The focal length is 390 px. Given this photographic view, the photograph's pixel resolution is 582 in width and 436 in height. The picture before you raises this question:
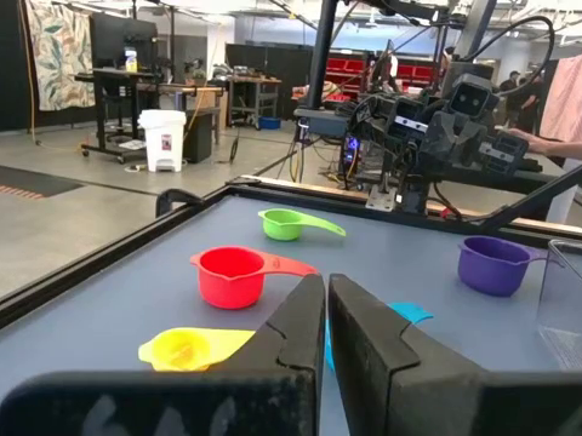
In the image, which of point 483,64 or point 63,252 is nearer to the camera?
point 483,64

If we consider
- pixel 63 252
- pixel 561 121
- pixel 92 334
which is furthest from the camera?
pixel 561 121

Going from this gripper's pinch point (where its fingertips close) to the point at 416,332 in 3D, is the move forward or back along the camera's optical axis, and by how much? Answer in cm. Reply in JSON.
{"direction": "back", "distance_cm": 3.9}

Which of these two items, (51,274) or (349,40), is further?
(349,40)

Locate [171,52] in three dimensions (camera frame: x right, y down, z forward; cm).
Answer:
(-151.5, -209.6, 496.7)

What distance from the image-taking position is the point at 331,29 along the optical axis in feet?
3.933

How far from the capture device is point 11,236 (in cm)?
242.1

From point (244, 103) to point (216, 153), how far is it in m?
1.141

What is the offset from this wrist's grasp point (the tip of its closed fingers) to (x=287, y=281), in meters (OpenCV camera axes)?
(-0.014, 0.059, 0.379)

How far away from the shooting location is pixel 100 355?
0.337 m

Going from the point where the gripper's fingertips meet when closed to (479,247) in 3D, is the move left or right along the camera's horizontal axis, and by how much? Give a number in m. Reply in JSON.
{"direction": "right", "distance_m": 0.255}

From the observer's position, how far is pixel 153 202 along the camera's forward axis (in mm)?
3220

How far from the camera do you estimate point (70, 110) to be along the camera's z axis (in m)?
5.438

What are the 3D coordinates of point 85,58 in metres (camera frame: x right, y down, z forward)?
(-2.774, -2.151, 5.268)

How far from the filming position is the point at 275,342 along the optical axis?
0.067 m

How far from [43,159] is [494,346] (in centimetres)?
473.9

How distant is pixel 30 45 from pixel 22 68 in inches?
11.84

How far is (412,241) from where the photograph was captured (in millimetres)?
653

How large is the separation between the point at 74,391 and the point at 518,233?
0.784 meters

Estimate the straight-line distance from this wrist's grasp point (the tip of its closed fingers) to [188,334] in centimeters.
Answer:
27.1

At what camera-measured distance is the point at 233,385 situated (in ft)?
0.114

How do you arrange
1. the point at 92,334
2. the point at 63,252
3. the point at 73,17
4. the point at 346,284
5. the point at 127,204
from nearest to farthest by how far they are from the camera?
the point at 346,284
the point at 92,334
the point at 63,252
the point at 127,204
the point at 73,17

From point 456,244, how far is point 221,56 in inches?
214.26

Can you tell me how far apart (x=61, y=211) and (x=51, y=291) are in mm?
2856

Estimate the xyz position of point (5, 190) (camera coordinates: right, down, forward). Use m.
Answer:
(-2.332, -0.223, 3.172)

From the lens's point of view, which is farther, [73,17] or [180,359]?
[73,17]

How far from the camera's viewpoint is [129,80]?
4.265 metres
